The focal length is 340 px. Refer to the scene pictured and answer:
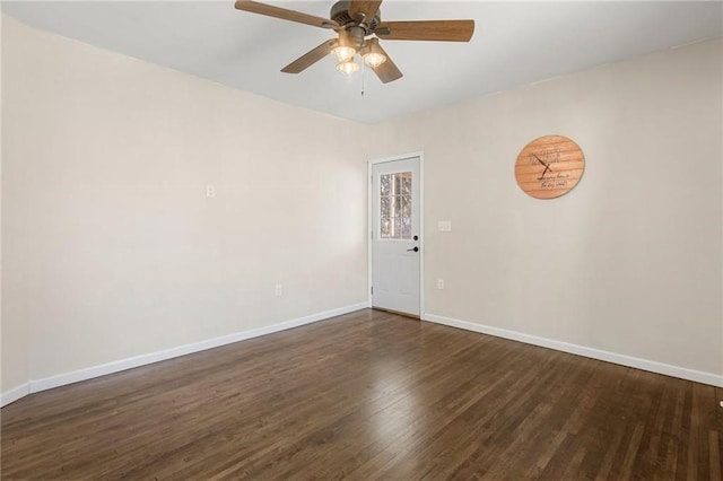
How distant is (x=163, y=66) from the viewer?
3.10 metres

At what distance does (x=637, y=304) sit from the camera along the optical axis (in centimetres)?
297

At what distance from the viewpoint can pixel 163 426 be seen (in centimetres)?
214

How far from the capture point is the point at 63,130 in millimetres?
2645

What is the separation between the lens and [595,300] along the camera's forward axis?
3.18 meters

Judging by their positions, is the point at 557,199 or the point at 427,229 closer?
the point at 557,199

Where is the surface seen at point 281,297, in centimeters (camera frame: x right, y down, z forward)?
(-94, 68, 407)

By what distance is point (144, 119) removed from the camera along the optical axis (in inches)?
119

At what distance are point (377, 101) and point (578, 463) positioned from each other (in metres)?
3.68

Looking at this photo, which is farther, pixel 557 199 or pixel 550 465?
pixel 557 199

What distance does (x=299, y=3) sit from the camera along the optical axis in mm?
2227

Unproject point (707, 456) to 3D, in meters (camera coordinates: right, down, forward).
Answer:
(1.86, 1.16, 1.85)

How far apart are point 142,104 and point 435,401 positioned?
11.2 ft

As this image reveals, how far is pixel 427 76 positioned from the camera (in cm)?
330

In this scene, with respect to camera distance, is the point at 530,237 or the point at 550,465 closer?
the point at 550,465

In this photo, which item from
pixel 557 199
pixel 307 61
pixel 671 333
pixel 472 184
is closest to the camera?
pixel 307 61

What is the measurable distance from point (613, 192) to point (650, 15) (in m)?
1.35

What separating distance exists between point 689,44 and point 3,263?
5375mm

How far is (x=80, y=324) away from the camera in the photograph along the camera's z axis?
108 inches

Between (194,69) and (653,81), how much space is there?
4000mm

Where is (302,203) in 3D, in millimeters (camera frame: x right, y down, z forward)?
(-736, -456, 4266)

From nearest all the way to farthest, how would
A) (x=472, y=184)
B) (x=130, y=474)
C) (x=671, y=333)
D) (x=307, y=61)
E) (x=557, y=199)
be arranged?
(x=130, y=474)
(x=307, y=61)
(x=671, y=333)
(x=557, y=199)
(x=472, y=184)

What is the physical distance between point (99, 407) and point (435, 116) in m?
4.28
